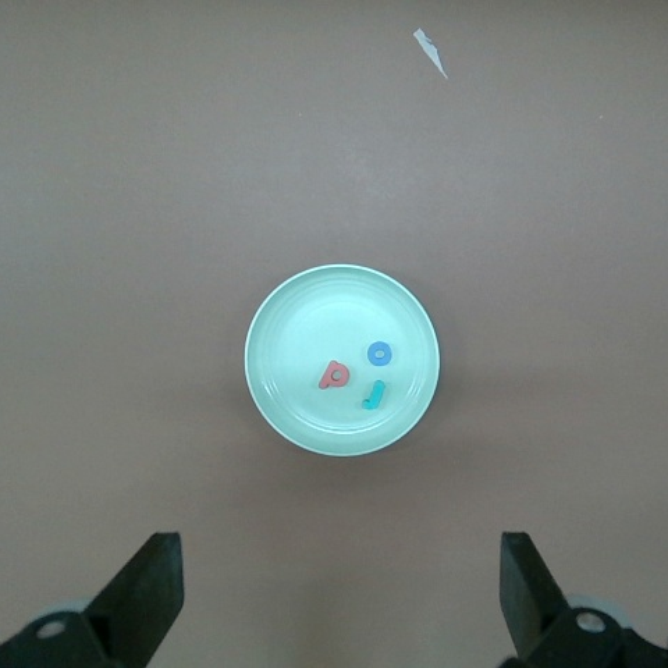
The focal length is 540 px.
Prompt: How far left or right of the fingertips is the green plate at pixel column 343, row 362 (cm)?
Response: 3 centimeters to the left, more or less.

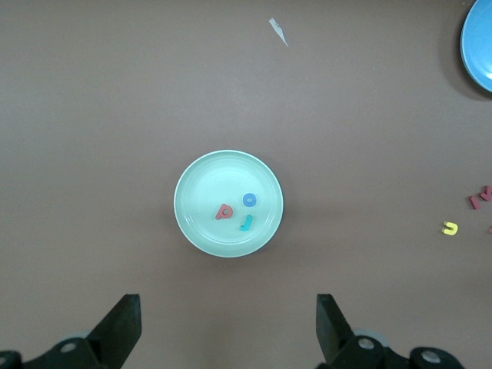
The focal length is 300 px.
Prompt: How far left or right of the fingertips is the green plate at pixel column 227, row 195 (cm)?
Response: 3 centimeters to the left, more or less.

